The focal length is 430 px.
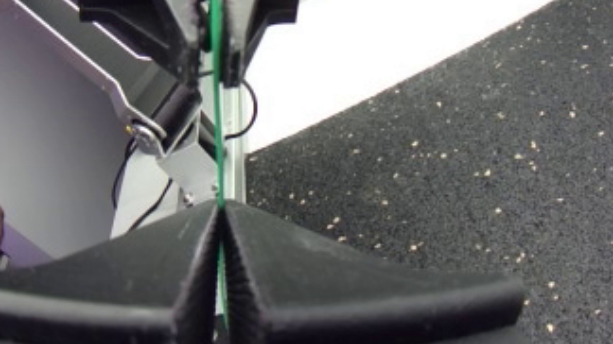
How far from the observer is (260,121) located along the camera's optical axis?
1.897 ft

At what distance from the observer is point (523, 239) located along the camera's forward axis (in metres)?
0.31

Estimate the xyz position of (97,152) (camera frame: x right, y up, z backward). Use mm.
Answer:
(-984, 72, -1874)

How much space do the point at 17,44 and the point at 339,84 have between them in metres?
1.67

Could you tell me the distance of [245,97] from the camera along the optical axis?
63.2 centimetres

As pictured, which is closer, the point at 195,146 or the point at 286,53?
the point at 195,146

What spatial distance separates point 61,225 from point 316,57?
135.0 centimetres

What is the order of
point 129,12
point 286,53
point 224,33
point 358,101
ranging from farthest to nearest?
point 286,53
point 358,101
point 129,12
point 224,33

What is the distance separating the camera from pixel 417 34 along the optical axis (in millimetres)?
534

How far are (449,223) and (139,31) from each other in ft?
0.99

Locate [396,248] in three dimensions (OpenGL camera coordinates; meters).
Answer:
(0.078, -0.067, -0.361)

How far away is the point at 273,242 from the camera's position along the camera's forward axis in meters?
0.07

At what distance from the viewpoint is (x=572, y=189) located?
306mm

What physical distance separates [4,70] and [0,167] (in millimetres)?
450

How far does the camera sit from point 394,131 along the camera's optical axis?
0.44m

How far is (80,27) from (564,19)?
52.4 centimetres

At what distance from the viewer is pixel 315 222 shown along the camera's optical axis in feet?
1.38

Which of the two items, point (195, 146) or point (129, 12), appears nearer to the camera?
point (129, 12)

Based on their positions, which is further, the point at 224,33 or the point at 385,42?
the point at 385,42

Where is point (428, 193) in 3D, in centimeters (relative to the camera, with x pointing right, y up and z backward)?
(11.0, -2.2, -37.8)

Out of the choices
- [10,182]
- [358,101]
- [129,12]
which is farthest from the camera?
[10,182]

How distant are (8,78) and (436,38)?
1660 millimetres

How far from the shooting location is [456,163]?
38.1cm
